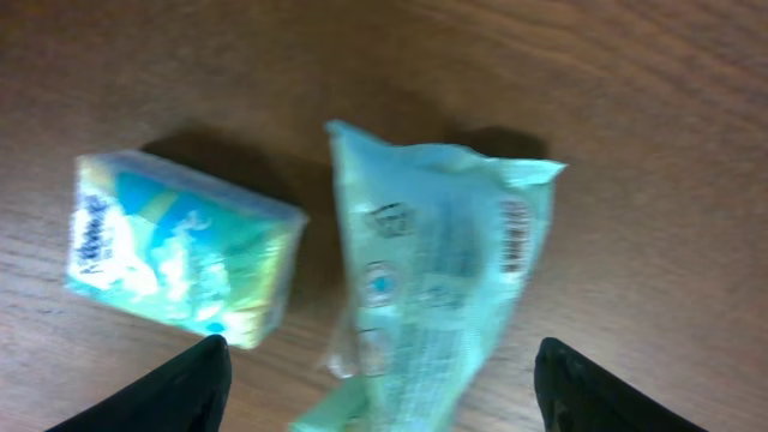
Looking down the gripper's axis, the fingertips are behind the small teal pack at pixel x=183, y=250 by 36mm.
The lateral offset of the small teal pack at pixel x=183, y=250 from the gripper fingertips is 63mm left.
